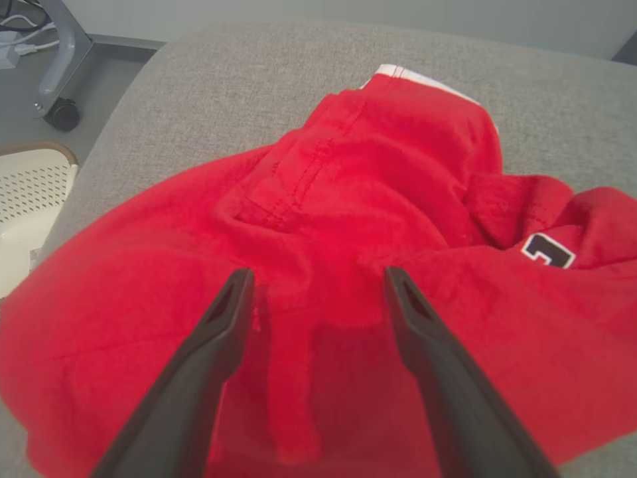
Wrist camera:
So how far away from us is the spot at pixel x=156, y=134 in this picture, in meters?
Around 0.20 meters.

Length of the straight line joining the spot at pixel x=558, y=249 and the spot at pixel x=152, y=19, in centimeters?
Looks like 70 centimeters.

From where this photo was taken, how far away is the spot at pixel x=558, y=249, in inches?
5 inches from the camera.

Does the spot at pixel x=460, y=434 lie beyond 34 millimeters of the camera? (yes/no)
Yes

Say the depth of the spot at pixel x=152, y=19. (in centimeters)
That's 57 centimeters.

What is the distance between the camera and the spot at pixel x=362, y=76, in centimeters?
I'd estimate 22 centimeters.

